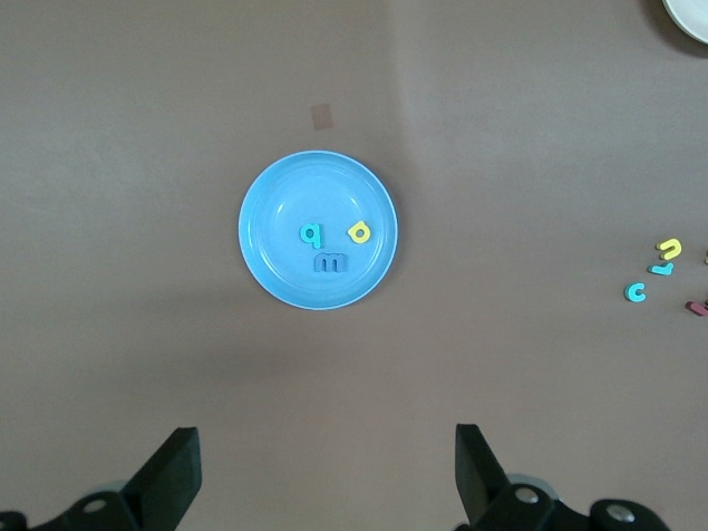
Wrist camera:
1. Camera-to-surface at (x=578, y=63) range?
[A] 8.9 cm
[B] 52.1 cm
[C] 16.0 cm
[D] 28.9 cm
[B]
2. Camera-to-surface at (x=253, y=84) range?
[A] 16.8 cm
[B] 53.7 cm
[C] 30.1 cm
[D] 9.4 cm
[B]
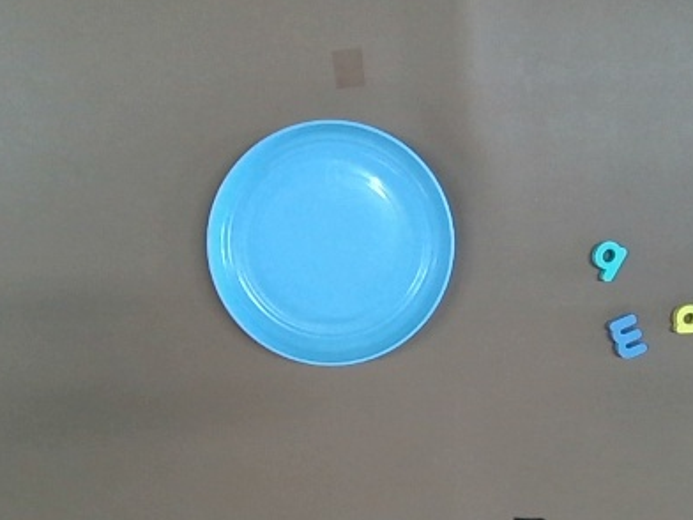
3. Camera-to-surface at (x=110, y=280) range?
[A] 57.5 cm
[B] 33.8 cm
[A]
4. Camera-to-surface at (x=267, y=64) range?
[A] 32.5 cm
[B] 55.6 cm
[B]
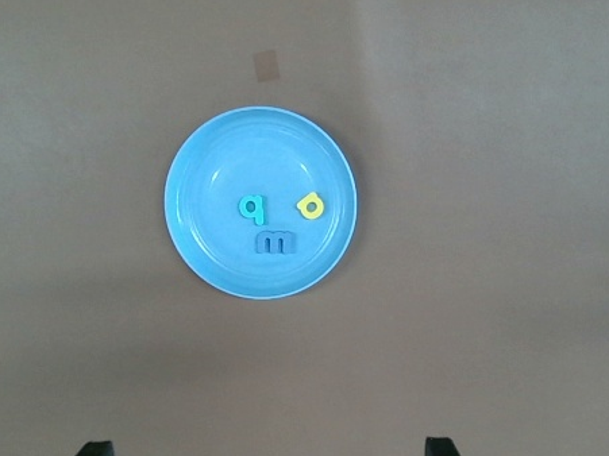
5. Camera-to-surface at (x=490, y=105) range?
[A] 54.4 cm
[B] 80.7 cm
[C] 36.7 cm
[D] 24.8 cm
[A]
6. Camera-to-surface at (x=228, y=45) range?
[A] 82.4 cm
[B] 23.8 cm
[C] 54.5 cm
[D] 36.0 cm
[C]
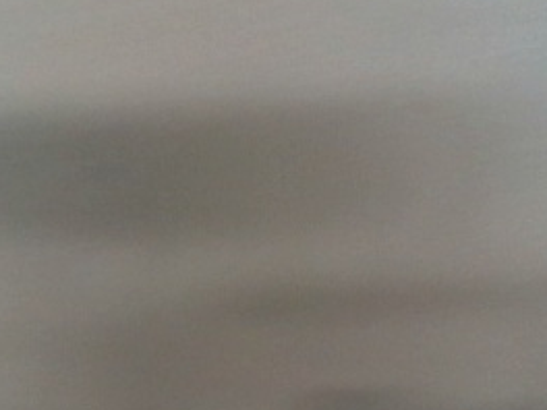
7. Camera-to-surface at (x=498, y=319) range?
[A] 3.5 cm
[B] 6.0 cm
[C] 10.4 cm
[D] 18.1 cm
[D]
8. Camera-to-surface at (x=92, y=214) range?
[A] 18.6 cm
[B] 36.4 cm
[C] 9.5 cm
[A]
